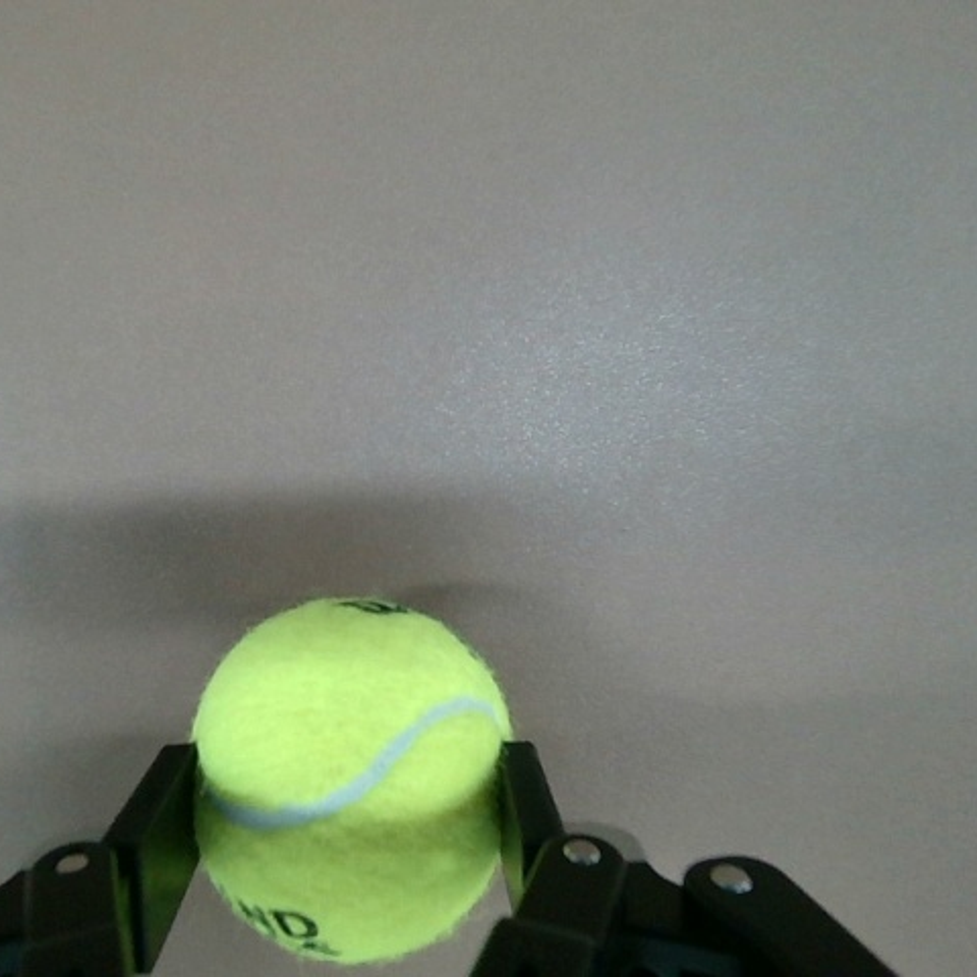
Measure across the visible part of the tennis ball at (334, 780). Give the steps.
Actual size: about 5.4 cm
Endpoints: (202, 780), (495, 780)
Size in the image = 495 - 202 = 293 px
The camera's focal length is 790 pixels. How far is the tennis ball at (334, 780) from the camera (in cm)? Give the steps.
Distance = focal length * actual size / size in the image = 790 * 5.4 / 293 = 14.6 cm
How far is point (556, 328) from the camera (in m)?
0.189
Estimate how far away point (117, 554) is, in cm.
19.3
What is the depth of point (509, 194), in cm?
18.8
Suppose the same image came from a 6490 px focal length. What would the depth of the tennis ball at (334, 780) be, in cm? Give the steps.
Distance = focal length * actual size / size in the image = 6490 * 5.4 / 293 = 119.6 cm
